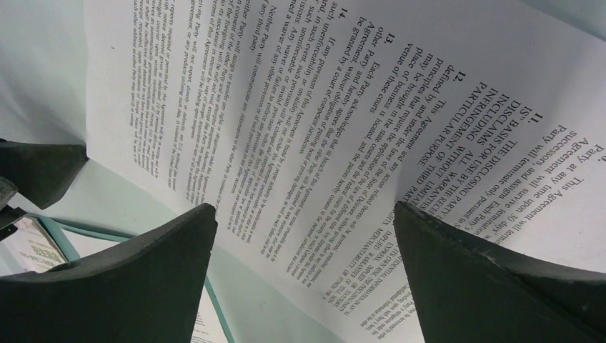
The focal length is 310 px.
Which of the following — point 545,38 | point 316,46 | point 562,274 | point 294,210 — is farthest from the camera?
point 294,210

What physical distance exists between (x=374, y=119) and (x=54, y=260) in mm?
513

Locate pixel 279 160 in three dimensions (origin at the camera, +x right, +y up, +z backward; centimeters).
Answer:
(-1.5, 0.7, -17.6)

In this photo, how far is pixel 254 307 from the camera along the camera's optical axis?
258 mm

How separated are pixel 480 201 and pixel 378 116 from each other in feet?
0.194

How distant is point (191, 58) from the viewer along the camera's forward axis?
17.1cm

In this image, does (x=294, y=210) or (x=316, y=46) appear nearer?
(x=316, y=46)

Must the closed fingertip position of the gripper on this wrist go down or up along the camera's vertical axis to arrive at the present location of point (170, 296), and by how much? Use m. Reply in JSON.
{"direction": "down", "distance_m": 0.023}

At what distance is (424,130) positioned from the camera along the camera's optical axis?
0.133 m

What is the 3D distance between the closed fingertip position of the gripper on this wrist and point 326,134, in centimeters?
3.8

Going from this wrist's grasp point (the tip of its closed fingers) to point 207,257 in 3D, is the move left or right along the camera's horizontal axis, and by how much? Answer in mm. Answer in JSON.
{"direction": "left", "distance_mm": 43}

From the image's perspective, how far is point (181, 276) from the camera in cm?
10.8

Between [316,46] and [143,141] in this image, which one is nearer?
[316,46]

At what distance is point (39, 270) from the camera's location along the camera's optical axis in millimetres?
496

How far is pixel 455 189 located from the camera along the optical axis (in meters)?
0.138

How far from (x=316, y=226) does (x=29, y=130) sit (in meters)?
0.305

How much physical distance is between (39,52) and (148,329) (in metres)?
0.257

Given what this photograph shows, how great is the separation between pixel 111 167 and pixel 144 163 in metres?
0.049

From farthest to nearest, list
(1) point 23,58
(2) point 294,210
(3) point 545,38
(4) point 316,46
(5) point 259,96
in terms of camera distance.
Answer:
(1) point 23,58 → (2) point 294,210 → (5) point 259,96 → (4) point 316,46 → (3) point 545,38

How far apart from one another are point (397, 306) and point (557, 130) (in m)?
0.127

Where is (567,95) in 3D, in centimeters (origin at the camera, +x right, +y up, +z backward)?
(9.1, 2.7, -10.6)

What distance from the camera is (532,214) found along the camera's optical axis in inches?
5.06

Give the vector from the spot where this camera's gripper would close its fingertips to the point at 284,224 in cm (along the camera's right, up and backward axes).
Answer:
(-1.3, -1.6, -4.8)

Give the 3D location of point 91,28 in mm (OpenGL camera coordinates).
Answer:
(-139, 94, -197)

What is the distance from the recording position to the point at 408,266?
131 millimetres

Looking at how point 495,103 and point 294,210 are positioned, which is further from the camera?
point 294,210

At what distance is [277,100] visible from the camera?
0.522 ft
